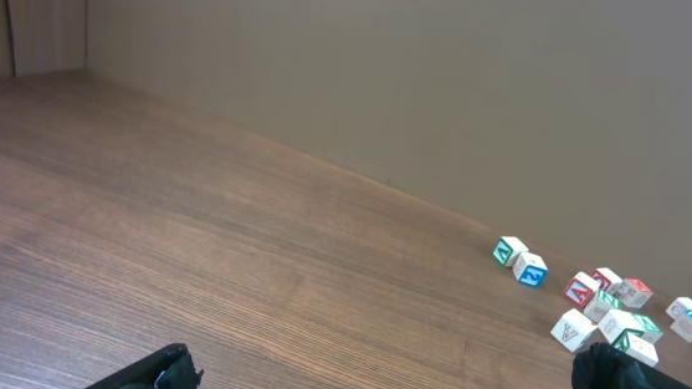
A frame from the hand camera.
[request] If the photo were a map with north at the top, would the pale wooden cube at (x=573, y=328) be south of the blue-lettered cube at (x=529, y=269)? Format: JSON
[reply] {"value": "yes"}
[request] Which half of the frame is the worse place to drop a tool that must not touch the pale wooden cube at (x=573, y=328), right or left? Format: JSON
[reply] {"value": "right"}
